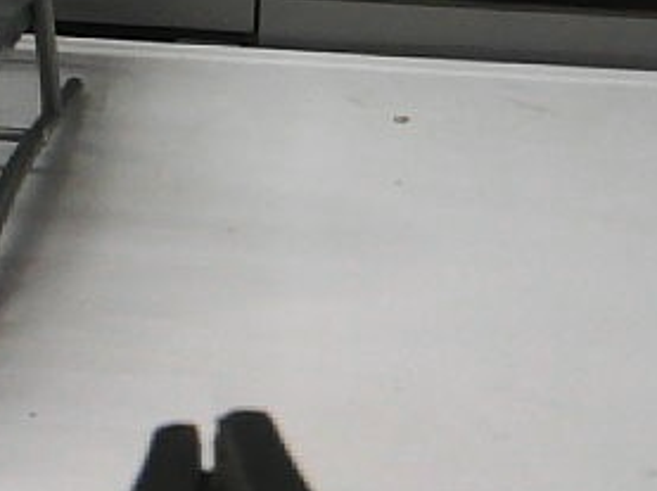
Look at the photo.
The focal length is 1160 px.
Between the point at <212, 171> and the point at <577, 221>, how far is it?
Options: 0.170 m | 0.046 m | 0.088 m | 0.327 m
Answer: 0.170 m
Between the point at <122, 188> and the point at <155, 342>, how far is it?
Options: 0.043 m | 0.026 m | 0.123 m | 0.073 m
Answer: 0.123 m
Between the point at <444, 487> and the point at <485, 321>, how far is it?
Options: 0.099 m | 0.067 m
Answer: 0.099 m
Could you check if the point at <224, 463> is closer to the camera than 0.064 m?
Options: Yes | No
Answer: No
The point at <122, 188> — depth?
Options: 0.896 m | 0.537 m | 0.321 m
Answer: 0.537 m
